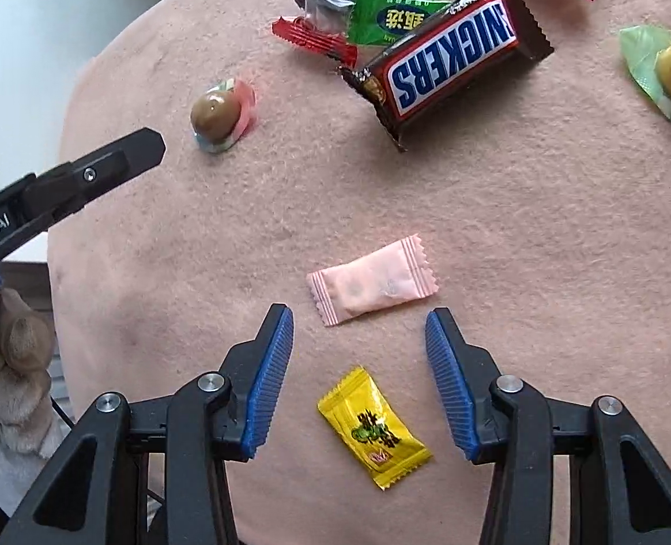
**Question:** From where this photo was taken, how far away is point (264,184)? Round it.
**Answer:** 16 cm

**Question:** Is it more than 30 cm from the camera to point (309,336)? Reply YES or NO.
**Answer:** NO

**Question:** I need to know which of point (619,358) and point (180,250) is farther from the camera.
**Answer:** Point (180,250)

